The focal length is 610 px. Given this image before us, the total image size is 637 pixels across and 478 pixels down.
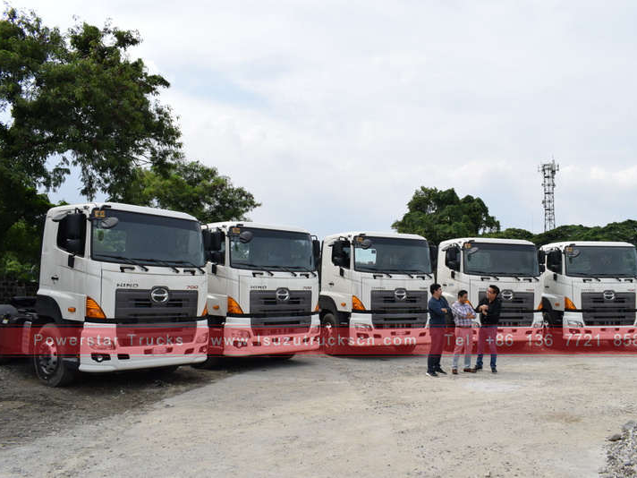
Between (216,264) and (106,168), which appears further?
(106,168)

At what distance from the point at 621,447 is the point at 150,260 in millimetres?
6888

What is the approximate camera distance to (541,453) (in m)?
6.19

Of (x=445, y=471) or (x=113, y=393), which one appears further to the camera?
(x=113, y=393)

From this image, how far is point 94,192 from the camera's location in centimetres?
1969

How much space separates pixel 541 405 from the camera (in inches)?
335

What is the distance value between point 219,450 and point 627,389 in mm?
7015

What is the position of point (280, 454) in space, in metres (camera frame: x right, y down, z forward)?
(-0.39, 2.20, 6.23)

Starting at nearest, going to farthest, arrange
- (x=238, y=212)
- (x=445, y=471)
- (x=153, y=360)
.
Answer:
(x=445, y=471) < (x=153, y=360) < (x=238, y=212)

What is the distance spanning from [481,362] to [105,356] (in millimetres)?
6973

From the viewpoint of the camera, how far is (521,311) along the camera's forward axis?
14.3m

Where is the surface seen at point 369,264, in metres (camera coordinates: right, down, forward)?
(1.10, 0.56, 13.24)

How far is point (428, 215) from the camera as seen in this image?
4569 centimetres

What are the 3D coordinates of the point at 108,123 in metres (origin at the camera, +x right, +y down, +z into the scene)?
(-6.35, -3.48, 18.59)

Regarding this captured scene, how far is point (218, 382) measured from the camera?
10.6m

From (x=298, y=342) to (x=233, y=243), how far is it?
7.62ft

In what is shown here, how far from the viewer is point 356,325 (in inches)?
512

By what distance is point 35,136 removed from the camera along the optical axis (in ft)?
58.5

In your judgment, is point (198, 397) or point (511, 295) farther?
point (511, 295)

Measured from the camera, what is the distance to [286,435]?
6979 millimetres

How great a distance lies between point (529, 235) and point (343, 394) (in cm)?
4988

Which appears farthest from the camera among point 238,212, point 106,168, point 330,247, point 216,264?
point 238,212

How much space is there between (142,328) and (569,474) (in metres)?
6.32
